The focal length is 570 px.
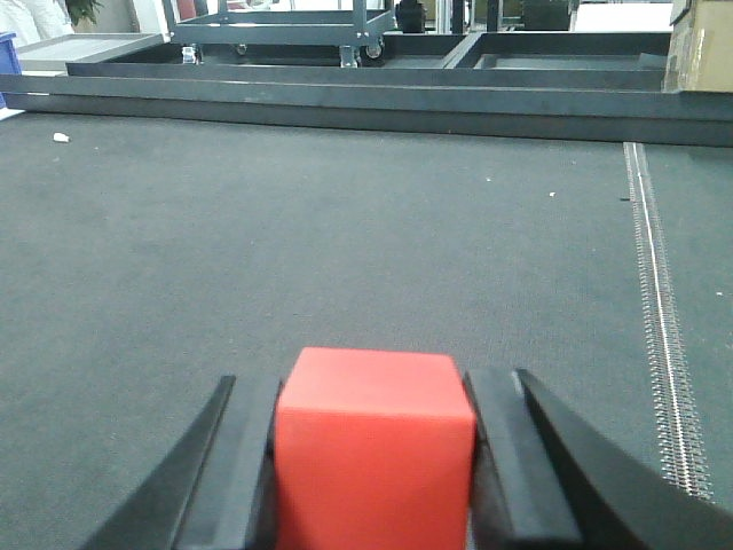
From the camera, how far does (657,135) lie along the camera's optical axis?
0.88 m

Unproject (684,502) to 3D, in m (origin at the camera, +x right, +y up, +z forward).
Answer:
(0.040, -0.031, 0.071)

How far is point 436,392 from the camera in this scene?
10.3 cm

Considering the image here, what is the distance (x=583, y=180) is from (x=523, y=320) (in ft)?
1.12

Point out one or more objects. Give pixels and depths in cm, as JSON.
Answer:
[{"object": "pale stitched strip", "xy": [655, 287], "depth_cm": 57.1}, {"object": "magnetic block", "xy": [375, 447], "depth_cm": 9.4}, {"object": "mat", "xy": [288, 230], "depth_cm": 72.0}]

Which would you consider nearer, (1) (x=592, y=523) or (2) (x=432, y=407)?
(1) (x=592, y=523)

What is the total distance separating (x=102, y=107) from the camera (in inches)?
47.03

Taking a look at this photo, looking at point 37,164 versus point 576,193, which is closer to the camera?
point 576,193

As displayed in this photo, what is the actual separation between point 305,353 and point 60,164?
100.1 cm

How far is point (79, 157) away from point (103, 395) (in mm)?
650

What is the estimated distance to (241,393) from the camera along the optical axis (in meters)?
0.10

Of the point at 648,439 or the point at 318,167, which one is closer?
the point at 648,439

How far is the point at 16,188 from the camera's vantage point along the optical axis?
34.94 inches

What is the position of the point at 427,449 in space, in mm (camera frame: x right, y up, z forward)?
(10, -32, 94)

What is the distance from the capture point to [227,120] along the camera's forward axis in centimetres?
111.2

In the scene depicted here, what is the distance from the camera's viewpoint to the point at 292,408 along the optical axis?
94 mm

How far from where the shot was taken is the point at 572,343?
19.94 inches

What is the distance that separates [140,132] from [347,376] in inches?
43.43
